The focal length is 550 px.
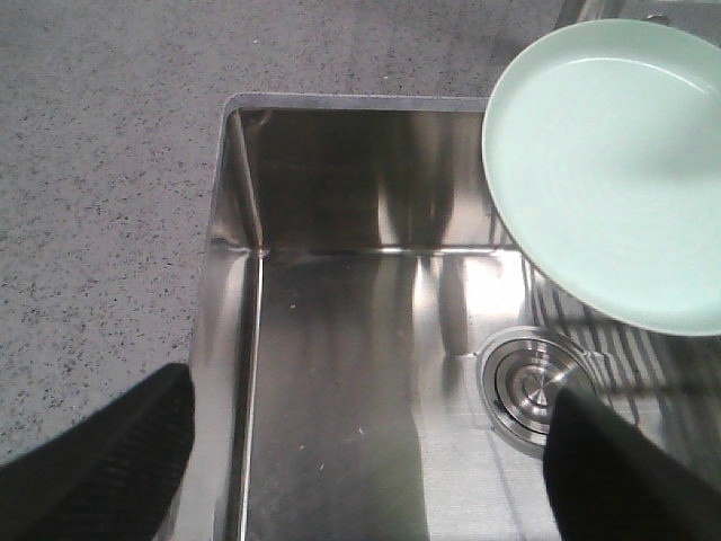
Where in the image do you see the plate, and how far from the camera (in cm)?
[620, 169], 32.3 cm

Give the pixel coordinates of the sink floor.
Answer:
[337,371]

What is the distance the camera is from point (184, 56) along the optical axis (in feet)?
1.530

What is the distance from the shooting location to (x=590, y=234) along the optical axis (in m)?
0.304

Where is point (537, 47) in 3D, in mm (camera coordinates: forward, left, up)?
(312, -108, 110)

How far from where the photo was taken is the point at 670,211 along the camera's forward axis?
31.3cm

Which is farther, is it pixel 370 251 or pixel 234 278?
pixel 234 278

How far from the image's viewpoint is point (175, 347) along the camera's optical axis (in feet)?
1.023

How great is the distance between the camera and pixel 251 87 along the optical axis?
0.451m

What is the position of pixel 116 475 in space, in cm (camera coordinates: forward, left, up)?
(7.9, 3.2, -3.3)

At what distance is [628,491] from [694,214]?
283 millimetres

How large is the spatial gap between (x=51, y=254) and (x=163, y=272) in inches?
2.74

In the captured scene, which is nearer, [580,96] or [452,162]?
[580,96]

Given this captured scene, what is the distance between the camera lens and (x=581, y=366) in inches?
18.45

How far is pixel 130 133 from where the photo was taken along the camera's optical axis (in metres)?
0.409

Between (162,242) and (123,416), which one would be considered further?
(162,242)

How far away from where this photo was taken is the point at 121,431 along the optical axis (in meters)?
0.082

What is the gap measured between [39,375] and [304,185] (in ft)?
0.890

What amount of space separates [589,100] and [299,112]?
20.2cm
